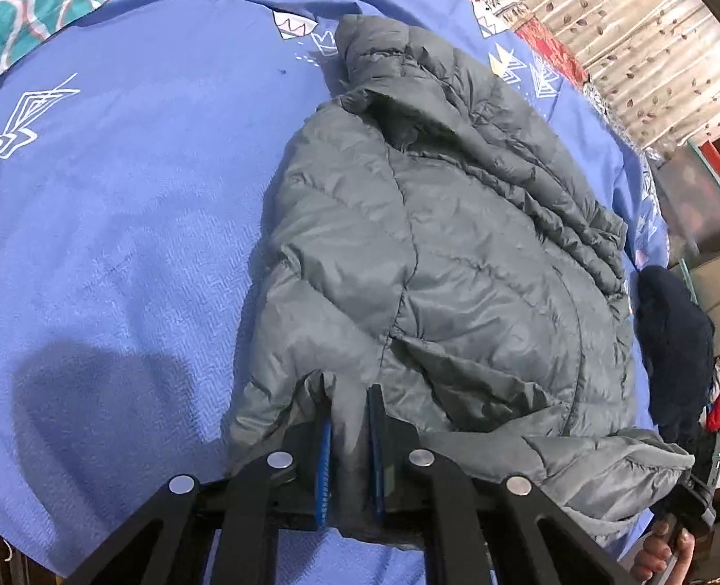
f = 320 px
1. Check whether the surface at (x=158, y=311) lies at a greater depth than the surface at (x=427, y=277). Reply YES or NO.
NO
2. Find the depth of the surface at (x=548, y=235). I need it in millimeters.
287
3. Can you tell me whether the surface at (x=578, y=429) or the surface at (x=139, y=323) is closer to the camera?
surface at (x=139, y=323)
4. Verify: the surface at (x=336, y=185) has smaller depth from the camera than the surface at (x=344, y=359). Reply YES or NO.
NO
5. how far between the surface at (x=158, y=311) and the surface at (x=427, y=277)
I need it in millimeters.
128
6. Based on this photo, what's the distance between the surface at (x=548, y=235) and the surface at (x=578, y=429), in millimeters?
193
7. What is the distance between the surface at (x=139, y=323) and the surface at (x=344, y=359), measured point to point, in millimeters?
93
